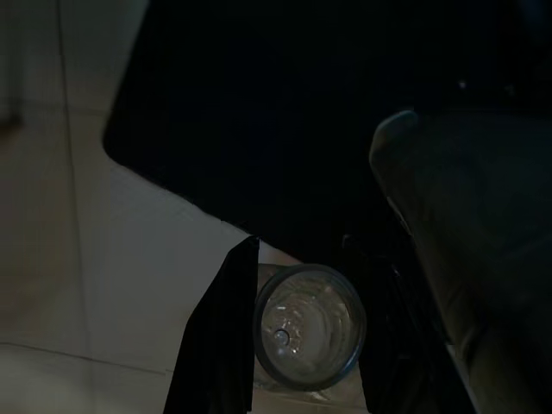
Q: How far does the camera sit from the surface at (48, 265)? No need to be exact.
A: approx. 803 mm
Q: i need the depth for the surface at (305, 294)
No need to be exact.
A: approx. 87 mm
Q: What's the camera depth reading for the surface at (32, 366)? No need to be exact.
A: approx. 842 mm
